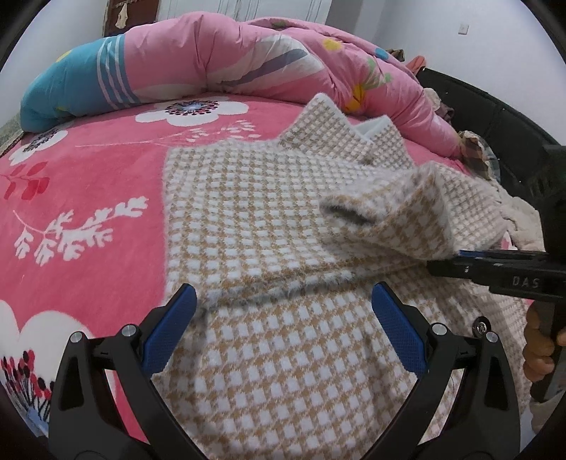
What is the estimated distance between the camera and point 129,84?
32.8 cm

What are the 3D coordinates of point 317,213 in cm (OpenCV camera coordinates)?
(3.0, -1.1, 19.6)

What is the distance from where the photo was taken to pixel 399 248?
0.14 metres

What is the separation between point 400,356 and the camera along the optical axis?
0.237 ft

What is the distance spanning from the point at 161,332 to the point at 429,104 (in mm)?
863

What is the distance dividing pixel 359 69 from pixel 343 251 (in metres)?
0.59

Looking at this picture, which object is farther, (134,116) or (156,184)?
(134,116)

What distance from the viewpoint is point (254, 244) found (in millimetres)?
155

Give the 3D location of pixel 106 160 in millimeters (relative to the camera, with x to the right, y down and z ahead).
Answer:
(-244, -89, 214)

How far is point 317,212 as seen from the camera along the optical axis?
0.20m

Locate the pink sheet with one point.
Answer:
(81,177)

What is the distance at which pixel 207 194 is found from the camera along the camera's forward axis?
180 millimetres

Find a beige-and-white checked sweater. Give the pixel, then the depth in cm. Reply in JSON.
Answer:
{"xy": [265, 198], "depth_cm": 19.6}

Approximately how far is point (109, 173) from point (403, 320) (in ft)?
1.00

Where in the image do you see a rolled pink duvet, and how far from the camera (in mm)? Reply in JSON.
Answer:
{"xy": [247, 60], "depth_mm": 429}

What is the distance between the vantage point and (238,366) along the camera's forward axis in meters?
0.10

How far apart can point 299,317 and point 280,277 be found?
30 mm

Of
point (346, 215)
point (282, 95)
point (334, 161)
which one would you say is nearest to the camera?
point (346, 215)

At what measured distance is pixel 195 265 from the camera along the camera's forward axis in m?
0.13

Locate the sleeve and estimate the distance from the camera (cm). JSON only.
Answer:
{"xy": [399, 219], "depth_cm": 12.9}

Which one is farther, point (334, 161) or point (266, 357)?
point (334, 161)
